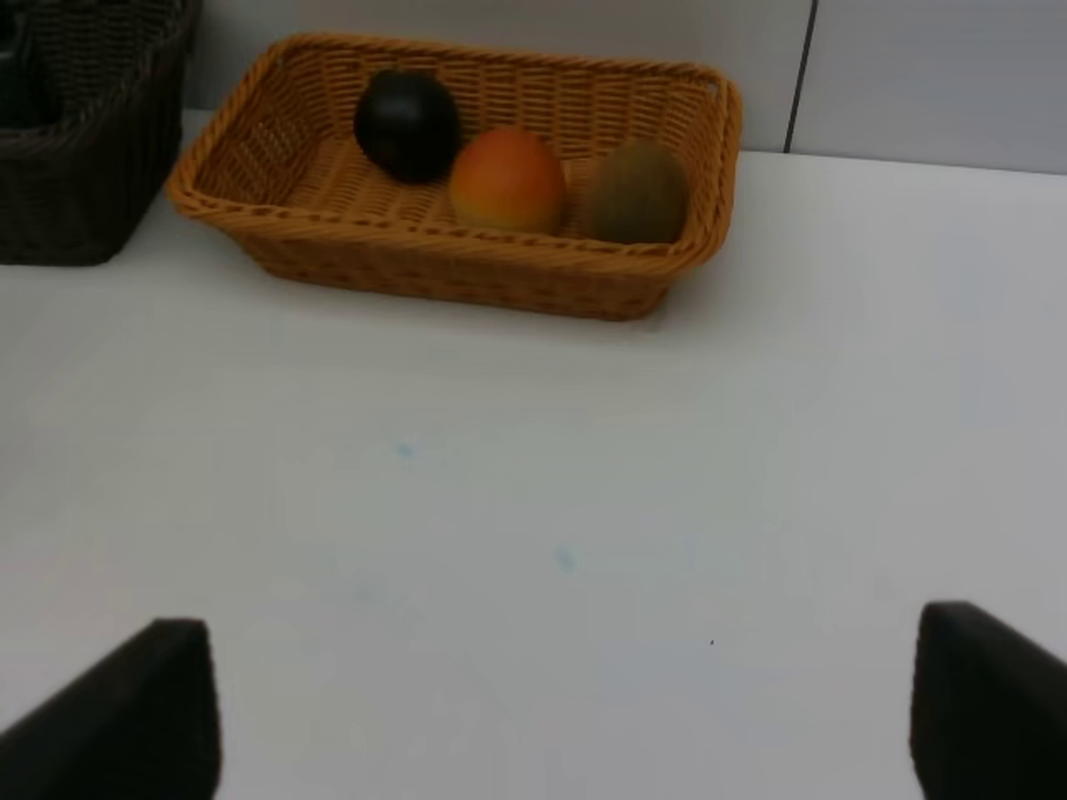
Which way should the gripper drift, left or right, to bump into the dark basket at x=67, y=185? Left
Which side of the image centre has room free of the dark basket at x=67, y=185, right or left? Right
